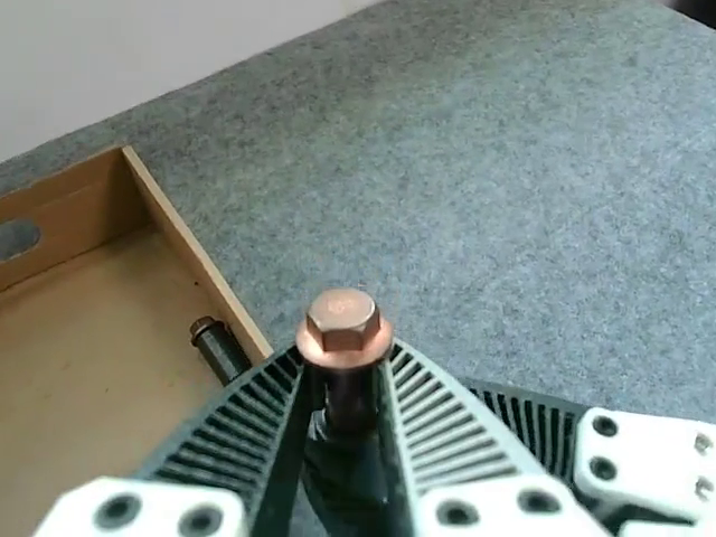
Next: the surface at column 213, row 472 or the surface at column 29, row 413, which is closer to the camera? surface at column 213, row 472
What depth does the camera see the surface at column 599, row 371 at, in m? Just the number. 0.288
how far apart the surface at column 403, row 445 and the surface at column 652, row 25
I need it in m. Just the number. 0.546
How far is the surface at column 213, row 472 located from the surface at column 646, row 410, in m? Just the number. 0.271
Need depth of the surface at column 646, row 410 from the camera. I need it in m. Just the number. 0.278
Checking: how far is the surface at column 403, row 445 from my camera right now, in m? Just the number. 0.088
